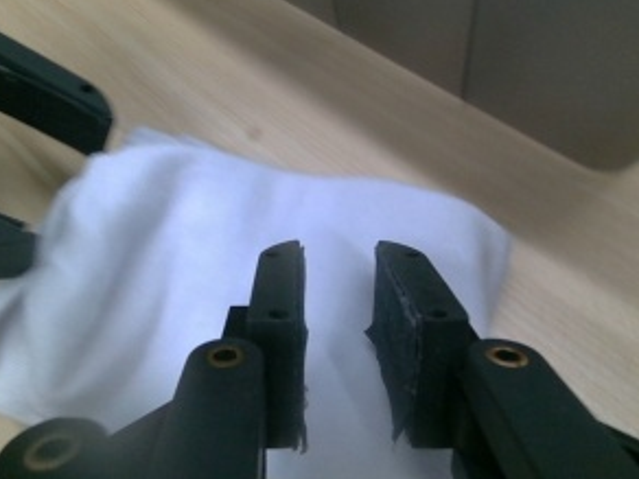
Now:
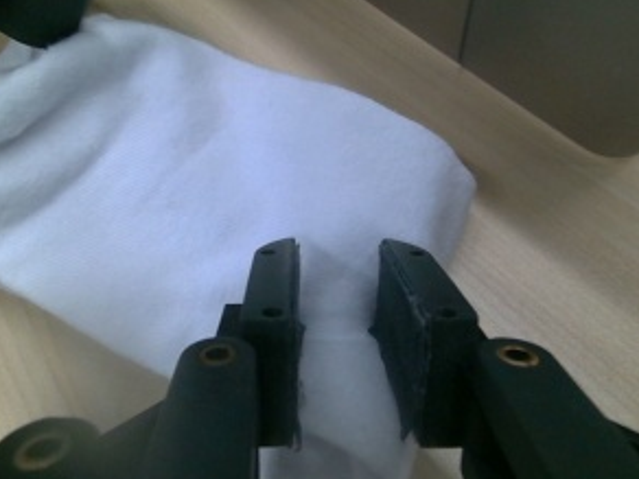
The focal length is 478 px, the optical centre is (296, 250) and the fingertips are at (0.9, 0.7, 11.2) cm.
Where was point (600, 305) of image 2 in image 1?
[611, 303]
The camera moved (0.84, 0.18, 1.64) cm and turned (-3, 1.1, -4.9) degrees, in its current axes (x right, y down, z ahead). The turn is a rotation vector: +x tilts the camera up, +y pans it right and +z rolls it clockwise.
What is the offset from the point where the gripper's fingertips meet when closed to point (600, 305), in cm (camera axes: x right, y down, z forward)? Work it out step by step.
Same point in image 1: (611, 303)
Lens distortion: small
With the camera's turn undone = (611, 303) rotated by (3, -1.1, 4.9) degrees = (592, 303)
Shift in x = 592 - 600 = -8 px, too small to triangulate
Depth by eye ~ 11.5 cm
Right of the camera = (x - centre x) * depth / focal length = (600 - 296) * 11.5 / 478 = 7.3 cm
Down from the camera = (y - centre y) * depth / focal length = (305 - 250) * 11.5 / 478 = 1.3 cm
Offset = (right, down, depth) - fingertips = (7.3, 1.3, 11.5) - (0.9, 0.7, 11.2) = (6.4, 0.6, 0.3) cm
Between the fingers? no
